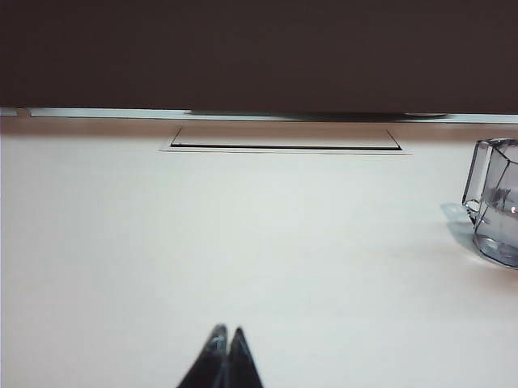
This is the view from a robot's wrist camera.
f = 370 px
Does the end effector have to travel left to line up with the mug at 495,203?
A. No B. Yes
A
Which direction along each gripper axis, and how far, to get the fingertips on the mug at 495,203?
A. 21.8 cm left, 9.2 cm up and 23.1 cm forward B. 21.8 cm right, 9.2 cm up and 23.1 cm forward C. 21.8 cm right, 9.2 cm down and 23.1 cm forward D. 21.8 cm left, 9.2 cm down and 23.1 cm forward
C
